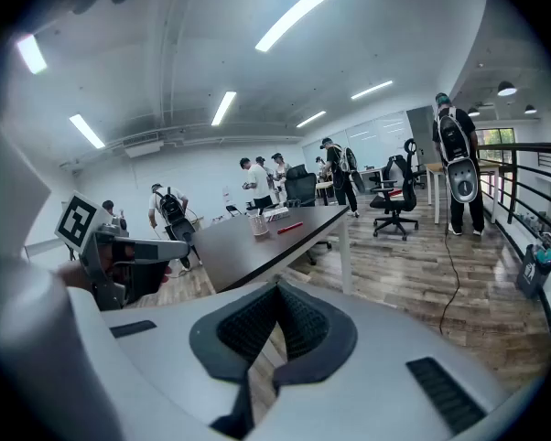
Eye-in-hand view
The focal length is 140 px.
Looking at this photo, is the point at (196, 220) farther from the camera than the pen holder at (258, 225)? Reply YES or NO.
YES.
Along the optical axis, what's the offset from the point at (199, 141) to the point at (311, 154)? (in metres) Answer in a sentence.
The additional distance from the camera to the point at (311, 154), beyond the point at (199, 141), is 2.0 m.
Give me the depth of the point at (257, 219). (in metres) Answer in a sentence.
Relative to the camera, the point at (257, 219) sits at a depth of 0.7 m.
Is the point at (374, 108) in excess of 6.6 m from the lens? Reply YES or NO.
NO.
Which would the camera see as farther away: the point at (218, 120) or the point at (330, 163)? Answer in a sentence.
Measured from the camera, the farther of the point at (218, 120) and the point at (330, 163) is the point at (218, 120).
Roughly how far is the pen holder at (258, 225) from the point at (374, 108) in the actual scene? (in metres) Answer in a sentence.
distance from the pen holder at (258, 225) to the point at (374, 108) is roughly 5.2 m
